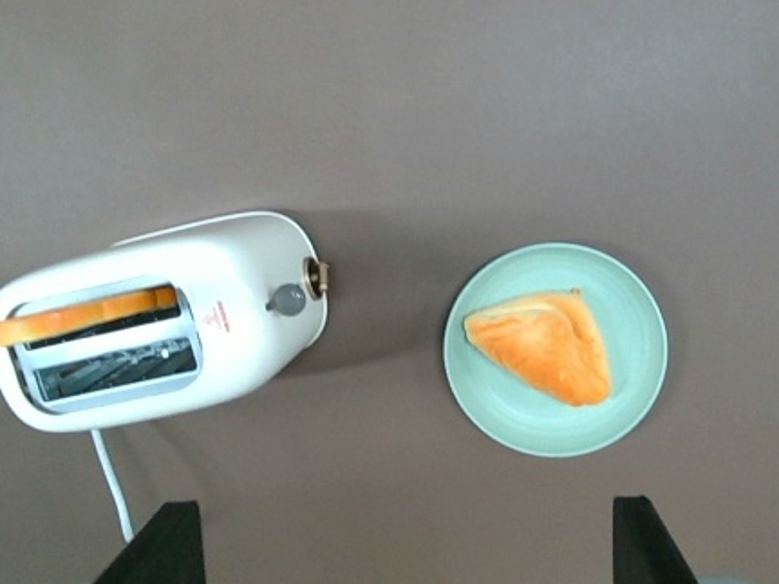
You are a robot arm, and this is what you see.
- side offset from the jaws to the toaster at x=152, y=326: 21.9 cm to the left.
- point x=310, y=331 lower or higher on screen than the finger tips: Higher.
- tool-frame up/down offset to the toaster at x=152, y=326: 4.7 cm down.
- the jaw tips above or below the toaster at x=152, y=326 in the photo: Below.
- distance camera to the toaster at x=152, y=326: 51.5 cm.
